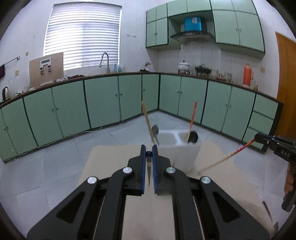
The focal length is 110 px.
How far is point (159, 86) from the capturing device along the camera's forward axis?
213.7 centimetres

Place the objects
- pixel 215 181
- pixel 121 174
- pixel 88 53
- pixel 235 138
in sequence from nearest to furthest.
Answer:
1. pixel 121 174
2. pixel 215 181
3. pixel 235 138
4. pixel 88 53

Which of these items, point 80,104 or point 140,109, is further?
point 140,109

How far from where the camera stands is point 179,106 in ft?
6.328

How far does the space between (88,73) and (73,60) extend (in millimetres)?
382

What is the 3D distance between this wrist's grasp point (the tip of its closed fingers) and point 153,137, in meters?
0.161

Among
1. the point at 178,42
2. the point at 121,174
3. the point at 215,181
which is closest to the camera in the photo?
the point at 121,174

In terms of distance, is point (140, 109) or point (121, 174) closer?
point (121, 174)

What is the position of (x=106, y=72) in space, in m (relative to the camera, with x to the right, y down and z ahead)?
(-0.783, -0.912, 1.866)

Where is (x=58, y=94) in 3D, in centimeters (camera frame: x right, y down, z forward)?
(-108.0, -32.0, 102.1)

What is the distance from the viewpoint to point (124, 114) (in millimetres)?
1777

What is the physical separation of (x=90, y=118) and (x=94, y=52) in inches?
46.97

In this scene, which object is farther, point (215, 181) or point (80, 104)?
point (80, 104)

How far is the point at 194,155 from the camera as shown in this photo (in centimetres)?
30.9

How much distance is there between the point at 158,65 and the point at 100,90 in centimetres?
185.5

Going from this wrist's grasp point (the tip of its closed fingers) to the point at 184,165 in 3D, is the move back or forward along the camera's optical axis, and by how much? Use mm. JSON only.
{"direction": "forward", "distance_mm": 198}

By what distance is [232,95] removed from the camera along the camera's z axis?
1184 mm

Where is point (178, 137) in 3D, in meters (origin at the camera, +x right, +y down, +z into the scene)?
(0.084, 0.046, 0.319)

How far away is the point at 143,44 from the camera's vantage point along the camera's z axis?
2.142m

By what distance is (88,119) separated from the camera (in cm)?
141.9

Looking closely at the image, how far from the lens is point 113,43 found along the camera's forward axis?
5.643 feet

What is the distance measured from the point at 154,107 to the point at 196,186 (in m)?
2.208

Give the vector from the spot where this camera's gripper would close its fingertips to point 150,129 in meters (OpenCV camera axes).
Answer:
(0.003, -0.013, 0.150)

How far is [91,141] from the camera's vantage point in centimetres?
130.5

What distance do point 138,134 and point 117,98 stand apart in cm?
60.6

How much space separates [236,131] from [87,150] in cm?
195.7

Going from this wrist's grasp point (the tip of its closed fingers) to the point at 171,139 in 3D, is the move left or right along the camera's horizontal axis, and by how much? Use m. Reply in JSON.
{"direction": "right", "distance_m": 0.069}
